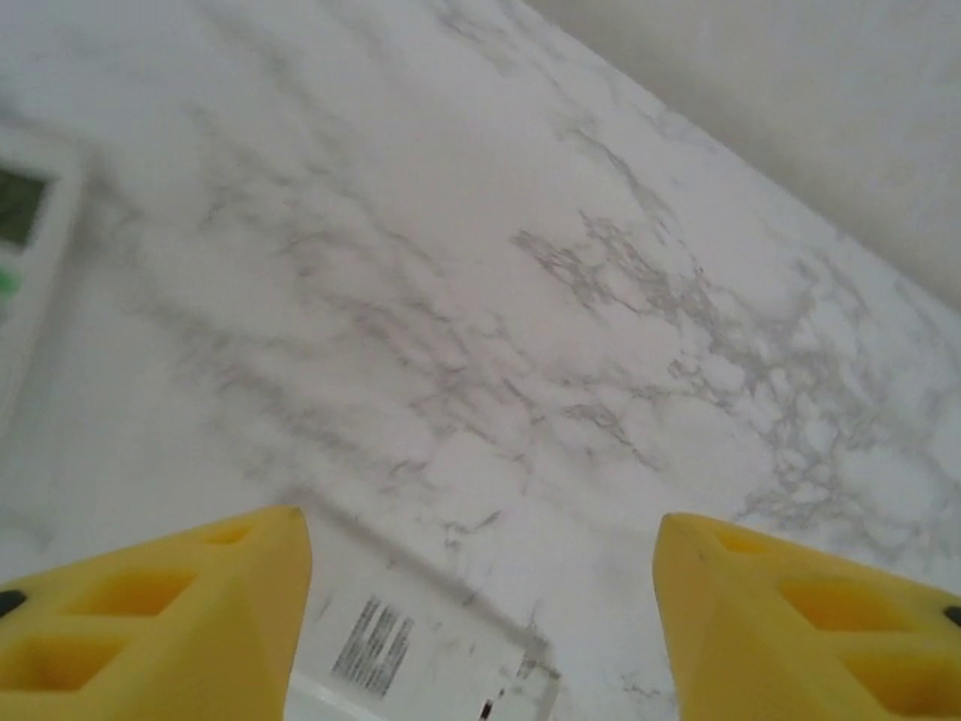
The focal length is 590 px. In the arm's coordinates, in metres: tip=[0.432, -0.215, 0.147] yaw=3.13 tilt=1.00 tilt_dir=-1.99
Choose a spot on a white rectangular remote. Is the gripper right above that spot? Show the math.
White rectangular remote: at (41, 165)
Spot straight below the gripper: (278, 558)
Error right in the picture ≈ -0.096 m
Error up in the picture ≈ 0.119 m
Picture right, in the arm's axes = (cos(yaw), sin(yaw)) = (cos(3.13), sin(3.13)) = (-1.000, 0.012)
Picture up, in the arm's axes = (-sin(yaw), cos(yaw)) = (-0.012, -1.000)
Move = error right × picture right + error up × picture up = -0.096 × (-1.000, 0.012) + 0.119 × (-0.012, -1.000) = (0.095, -0.120) m
Goal = tip + move = (0.432, -0.215) + (0.095, -0.120) = (0.527, -0.335) m
Length of the move = √(0.095² + (-0.120)²) = 0.153 m
Lined up (within 0.02 m)? 0.153 ≥ 0.02, so no
